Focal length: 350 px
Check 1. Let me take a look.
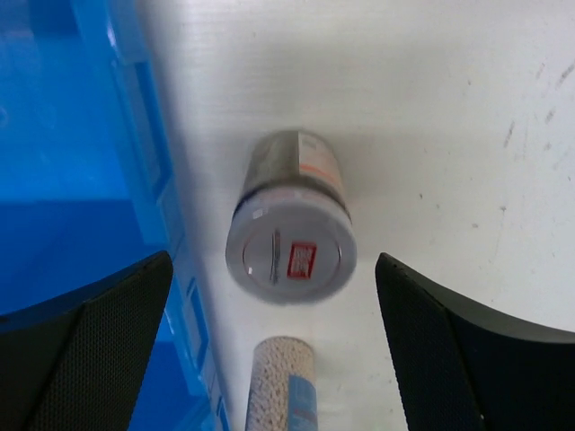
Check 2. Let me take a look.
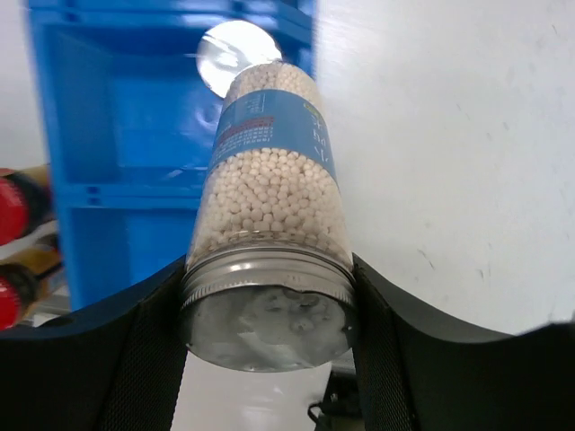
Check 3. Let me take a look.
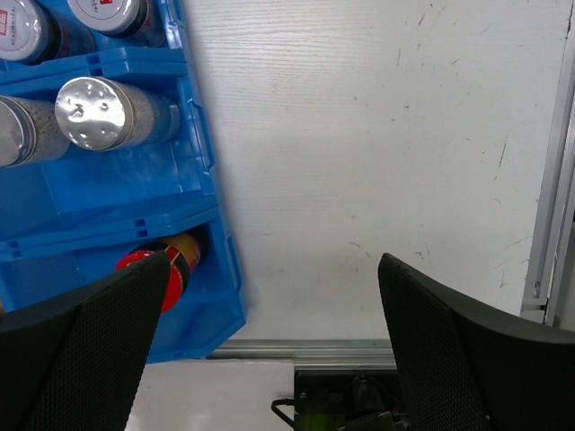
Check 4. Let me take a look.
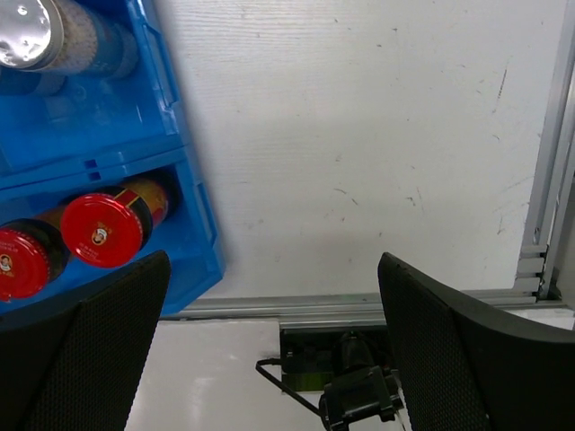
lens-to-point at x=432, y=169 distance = 413 millimetres
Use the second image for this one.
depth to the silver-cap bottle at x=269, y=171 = 127 millimetres
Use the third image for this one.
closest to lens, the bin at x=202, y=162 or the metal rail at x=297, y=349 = the bin
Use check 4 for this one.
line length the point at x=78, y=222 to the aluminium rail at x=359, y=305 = 349 millimetres
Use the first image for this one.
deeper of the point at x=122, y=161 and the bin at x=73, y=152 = the bin at x=73, y=152
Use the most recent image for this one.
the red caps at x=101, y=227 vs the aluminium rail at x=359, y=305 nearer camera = the red caps
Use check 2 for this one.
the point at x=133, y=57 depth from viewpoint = 380 millimetres
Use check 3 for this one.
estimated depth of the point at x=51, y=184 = 445 millimetres
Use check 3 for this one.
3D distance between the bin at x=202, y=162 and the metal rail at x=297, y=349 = 298 millimetres
